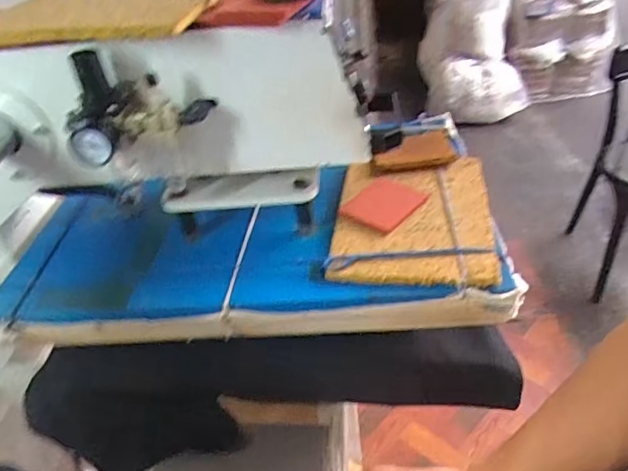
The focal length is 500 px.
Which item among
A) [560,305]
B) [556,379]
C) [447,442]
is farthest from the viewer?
[560,305]

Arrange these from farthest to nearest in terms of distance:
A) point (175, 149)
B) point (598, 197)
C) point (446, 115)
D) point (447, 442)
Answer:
point (598, 197), point (447, 442), point (446, 115), point (175, 149)

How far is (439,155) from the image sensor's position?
73.8cm

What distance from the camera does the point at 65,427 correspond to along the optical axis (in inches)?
27.54

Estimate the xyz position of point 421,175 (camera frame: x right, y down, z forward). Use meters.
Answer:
(0.151, -0.084, 0.711)

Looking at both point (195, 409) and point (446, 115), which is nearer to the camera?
point (195, 409)

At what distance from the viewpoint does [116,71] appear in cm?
52.2

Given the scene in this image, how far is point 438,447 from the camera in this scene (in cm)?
152.5

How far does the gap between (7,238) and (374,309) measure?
20.33 inches

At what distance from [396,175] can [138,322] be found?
0.393 metres

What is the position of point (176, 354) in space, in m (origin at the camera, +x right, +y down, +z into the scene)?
(-0.184, 0.160, 0.675)

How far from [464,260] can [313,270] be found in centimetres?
17.0

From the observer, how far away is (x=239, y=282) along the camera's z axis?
0.585 m

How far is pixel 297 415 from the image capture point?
2.273 feet

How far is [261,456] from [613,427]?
1.448ft

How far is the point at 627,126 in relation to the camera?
192.5cm

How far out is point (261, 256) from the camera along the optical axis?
0.607 metres

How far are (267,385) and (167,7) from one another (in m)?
0.487

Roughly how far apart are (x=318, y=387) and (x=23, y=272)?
1.434 ft

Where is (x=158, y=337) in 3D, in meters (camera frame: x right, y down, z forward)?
(-0.184, 0.121, 0.596)

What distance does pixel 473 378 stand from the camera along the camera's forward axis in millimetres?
652

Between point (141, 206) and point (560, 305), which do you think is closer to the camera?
point (141, 206)
